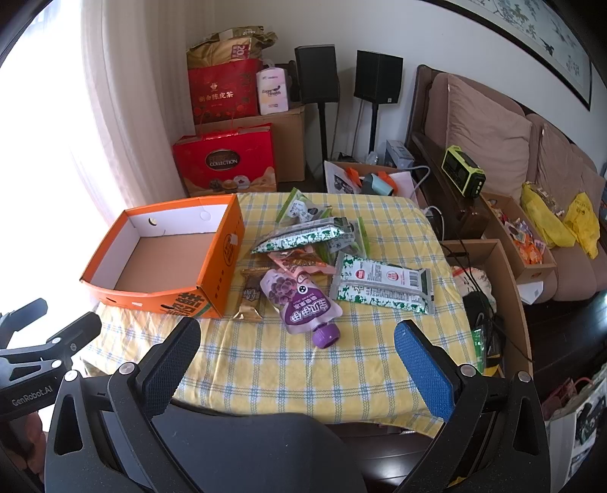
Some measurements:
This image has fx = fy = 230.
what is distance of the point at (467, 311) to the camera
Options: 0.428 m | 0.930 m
0.428 m

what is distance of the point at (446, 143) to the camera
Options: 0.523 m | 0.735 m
0.735 m

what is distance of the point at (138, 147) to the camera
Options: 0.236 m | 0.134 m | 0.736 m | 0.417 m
0.417 m

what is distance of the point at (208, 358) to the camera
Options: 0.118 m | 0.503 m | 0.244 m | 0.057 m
0.244 m

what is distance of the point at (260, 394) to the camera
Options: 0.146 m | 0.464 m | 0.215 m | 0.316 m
0.215 m

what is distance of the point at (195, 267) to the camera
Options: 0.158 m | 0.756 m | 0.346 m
0.346 m

